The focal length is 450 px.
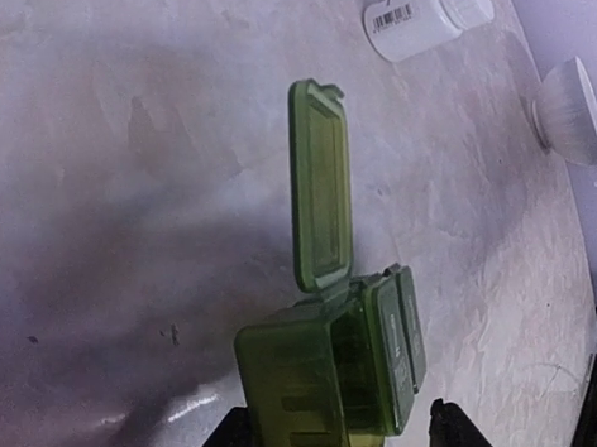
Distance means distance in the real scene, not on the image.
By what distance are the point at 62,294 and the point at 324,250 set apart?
62 mm

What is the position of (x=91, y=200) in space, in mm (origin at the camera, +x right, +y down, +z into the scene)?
(-51, -5, 102)

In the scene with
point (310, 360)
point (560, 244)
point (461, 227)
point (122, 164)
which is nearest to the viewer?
point (310, 360)

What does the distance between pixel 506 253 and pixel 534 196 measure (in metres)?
0.110

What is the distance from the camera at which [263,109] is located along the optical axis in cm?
14.8

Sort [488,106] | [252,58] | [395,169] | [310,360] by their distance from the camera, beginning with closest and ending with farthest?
[310,360], [252,58], [395,169], [488,106]

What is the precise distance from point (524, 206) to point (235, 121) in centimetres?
28.0

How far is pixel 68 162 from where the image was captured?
9.9 centimetres

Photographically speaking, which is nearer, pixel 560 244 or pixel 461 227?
pixel 461 227

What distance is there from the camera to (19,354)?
83mm

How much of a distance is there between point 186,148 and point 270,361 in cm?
6.7

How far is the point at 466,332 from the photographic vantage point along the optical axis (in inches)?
8.73

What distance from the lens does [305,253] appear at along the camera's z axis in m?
0.090

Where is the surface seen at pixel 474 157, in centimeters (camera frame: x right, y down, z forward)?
(11.3, -4.2, 26.9)

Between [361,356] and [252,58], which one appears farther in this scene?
[252,58]

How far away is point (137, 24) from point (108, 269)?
0.231 feet

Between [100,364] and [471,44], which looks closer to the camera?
[100,364]

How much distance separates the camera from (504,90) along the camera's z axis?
0.351 m

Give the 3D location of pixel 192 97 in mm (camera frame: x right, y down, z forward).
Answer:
(-32, -37, 128)

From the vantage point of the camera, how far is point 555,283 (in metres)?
0.370

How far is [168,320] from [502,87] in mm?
352

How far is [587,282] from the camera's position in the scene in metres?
0.490

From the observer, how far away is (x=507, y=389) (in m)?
0.253
